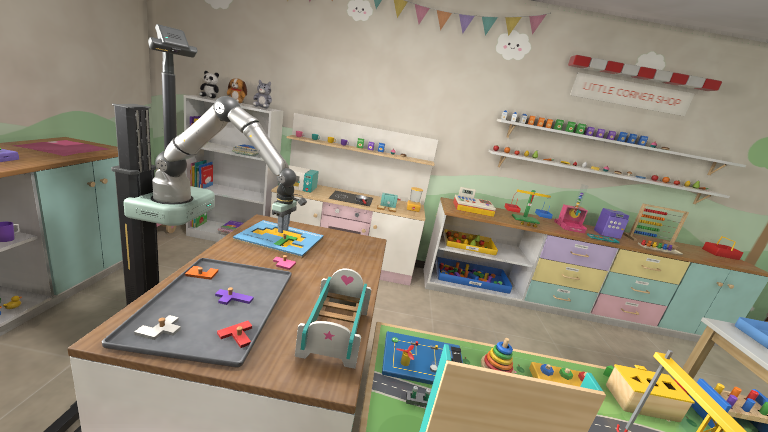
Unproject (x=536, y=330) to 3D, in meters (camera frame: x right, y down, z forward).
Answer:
(1.162, 0.872, 2.565)

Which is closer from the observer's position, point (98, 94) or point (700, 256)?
point (98, 94)

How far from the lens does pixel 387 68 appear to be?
2.692 m

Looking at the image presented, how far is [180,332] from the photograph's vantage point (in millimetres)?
872

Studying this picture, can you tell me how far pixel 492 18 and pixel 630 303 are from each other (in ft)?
8.110

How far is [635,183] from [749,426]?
208.1 cm

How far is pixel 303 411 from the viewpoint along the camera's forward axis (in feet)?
2.553

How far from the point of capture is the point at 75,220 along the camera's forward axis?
1.910 m

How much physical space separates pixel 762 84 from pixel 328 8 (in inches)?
130.81

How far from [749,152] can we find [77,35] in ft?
16.317

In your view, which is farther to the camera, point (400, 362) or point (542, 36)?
point (542, 36)

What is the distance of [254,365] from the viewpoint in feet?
2.692

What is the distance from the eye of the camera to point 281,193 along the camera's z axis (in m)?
1.344

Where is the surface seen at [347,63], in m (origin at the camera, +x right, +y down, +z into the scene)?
(-0.293, -1.225, 2.704)

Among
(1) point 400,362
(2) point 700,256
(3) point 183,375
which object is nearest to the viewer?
(3) point 183,375

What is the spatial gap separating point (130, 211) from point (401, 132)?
1.986 m

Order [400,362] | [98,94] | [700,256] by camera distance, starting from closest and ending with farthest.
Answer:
[400,362]
[98,94]
[700,256]

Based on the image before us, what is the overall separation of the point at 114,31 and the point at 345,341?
2.968 meters

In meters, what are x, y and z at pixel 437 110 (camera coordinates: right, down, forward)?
(0.439, -0.866, 2.763)

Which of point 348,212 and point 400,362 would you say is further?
point 348,212

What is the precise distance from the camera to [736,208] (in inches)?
111.06

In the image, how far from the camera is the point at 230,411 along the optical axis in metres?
0.796

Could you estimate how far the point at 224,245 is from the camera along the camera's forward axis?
135.4 centimetres
